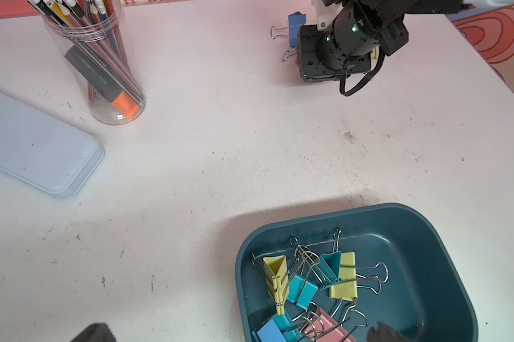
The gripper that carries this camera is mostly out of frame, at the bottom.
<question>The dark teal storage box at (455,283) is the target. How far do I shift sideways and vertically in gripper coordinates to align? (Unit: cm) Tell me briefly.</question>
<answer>The gripper should go 24.1cm to the right and 13.9cm down.</answer>
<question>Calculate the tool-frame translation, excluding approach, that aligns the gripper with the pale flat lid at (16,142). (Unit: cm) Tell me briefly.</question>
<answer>The gripper should go 28.3cm to the left and 2.5cm down.</answer>
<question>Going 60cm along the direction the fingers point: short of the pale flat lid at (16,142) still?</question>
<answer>No</answer>
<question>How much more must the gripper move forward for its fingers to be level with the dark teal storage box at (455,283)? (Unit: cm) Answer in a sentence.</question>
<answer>Ignoring sideways offset, the dark teal storage box at (455,283) is ahead of the fingertips along the gripper's axis by 16.2cm.</answer>
